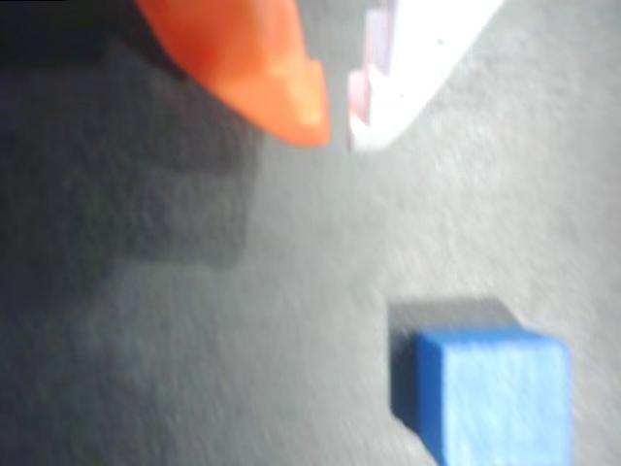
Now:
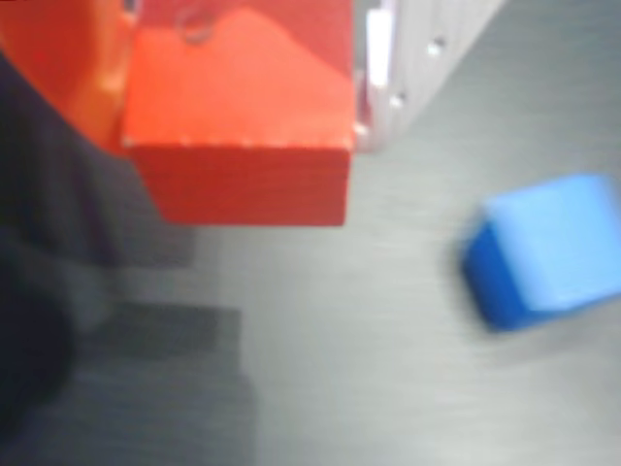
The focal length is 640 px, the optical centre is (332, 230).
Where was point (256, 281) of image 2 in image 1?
[193, 415]
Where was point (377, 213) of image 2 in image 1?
[314, 365]
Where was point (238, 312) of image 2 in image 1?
[172, 441]
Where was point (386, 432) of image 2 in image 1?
out of view
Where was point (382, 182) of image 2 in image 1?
[325, 336]
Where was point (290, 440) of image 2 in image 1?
out of view
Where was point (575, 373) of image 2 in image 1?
out of view
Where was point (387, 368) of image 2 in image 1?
out of view
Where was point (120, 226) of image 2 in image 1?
[64, 338]
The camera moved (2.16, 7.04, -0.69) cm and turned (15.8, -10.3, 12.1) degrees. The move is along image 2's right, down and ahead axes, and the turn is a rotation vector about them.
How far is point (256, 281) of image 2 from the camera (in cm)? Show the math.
Match in image 1: (193, 415)
Lens distortion: small
Corrected for the turn = (193, 415) rotated by (-15.8, 10.3, -12.1) degrees = (366, 639)
Shift in y = 639 - 281 = 358 px
Pixels from centre = 639 - 230 = 409 px
Depth = (focal length · move down - pixels from centre · move ahead) / shift = (640 · 7.04 - 409 · (-0.69)) / 358 = (4505.6 - (-282.21)) / 358 = 4787.81 / 358 = 13.4 cm
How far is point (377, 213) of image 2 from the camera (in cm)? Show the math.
Match in image 1: (314, 365)
Lens distortion: small
Corrected for the turn = (314, 365) rotated by (-15.8, 10.3, -12.1) degrees = (487, 557)
Shift in y = 557 - 213 = 344 px
Pixels from centre = 557 - 230 = 327 px
Depth = (focal length · move down - pixels from centre · move ahead) / shift = (640 · 7.04 - 327 · (-0.69)) / 344 = (4505.6 - (-225.63)) / 344 = 4731.23 / 344 = 13.8 cm
